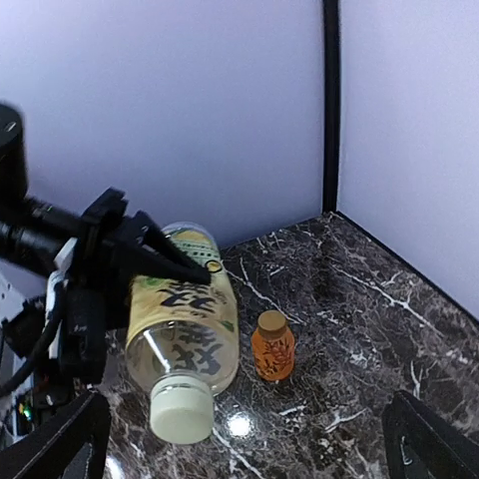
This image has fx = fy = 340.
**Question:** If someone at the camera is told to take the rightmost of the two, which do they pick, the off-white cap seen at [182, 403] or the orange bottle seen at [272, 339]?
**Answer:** the orange bottle

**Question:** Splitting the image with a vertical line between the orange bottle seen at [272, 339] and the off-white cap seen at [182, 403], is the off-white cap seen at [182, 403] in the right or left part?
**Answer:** left

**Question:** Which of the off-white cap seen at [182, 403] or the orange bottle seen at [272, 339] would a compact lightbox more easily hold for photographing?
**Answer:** the off-white cap

